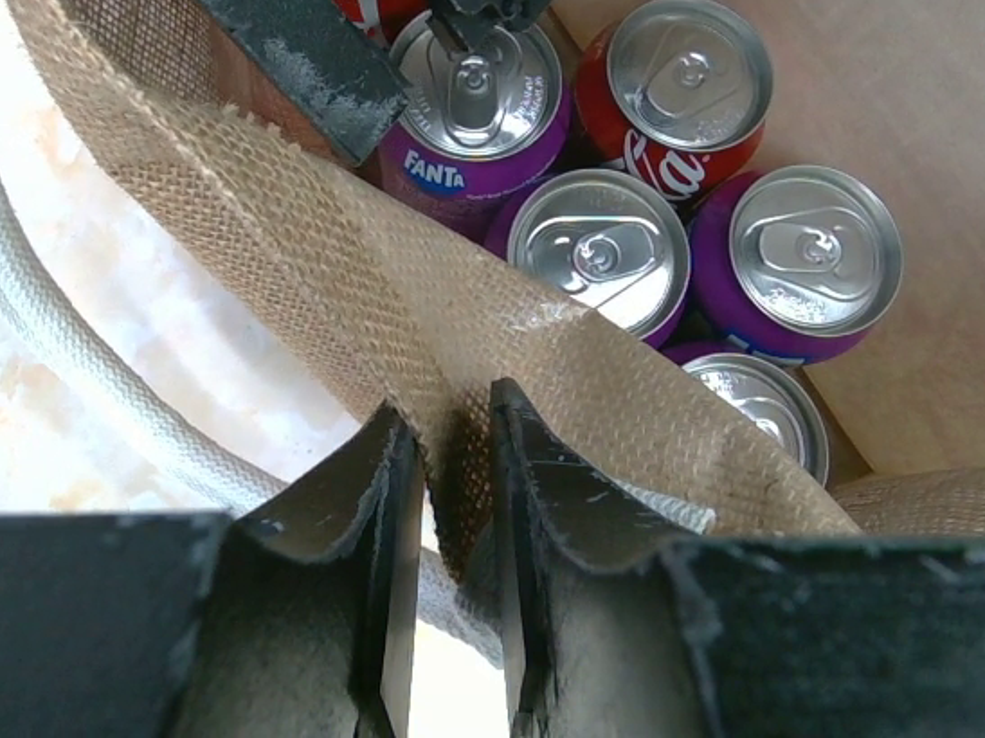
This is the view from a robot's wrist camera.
(1) In image pixels, stepping by dx = x of the red Coca-Cola can at <676, 99> minus x of the purple Fanta can at <474, 108> moves you which way, right or left?
Solution: Right.
(2) If the gripper were lined up over the purple Fanta can at <474, 108> but meant to reach the red Coca-Cola can at <676, 99>, which way should it shift in the image, right or left?
Solution: Right.
